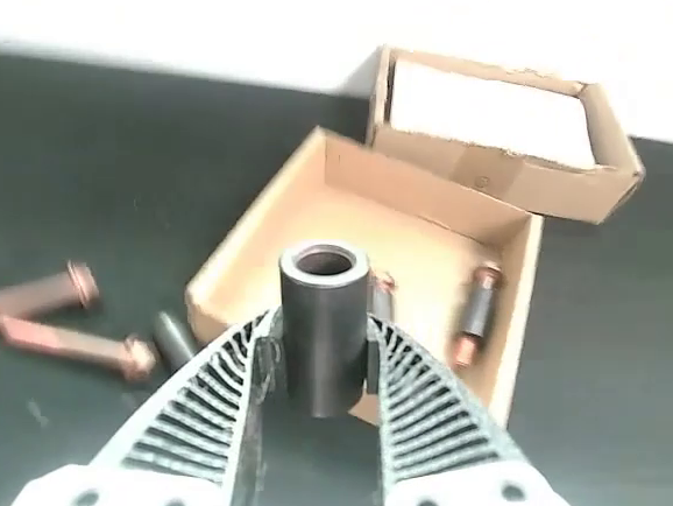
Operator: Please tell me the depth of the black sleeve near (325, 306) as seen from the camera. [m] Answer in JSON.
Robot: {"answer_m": 0.110}
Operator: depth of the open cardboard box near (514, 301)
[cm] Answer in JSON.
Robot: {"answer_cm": 29.0}
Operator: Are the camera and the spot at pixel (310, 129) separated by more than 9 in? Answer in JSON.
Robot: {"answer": true}
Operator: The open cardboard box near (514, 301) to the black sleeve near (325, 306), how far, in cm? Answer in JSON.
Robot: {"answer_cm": 20.6}
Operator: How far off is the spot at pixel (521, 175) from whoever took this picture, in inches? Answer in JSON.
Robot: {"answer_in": 14.1}
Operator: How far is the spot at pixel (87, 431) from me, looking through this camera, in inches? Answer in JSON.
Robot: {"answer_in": 10.0}
